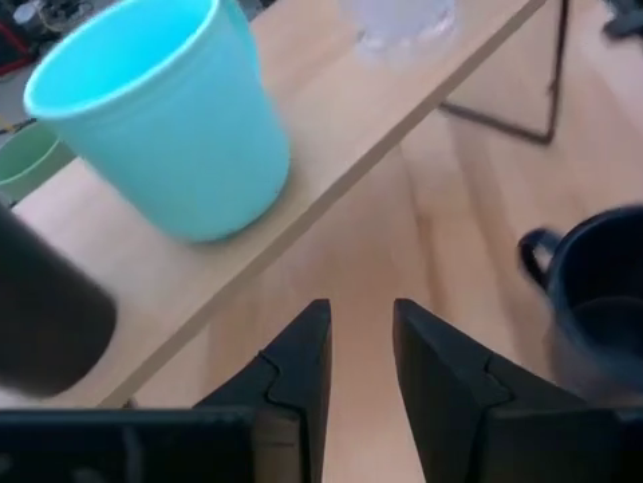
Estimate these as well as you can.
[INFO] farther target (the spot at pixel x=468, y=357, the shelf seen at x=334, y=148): the shelf seen at x=334, y=148
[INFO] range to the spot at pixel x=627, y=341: 27cm
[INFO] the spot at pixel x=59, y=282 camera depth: 18cm
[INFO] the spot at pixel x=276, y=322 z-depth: 35cm
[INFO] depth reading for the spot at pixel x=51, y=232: 27cm
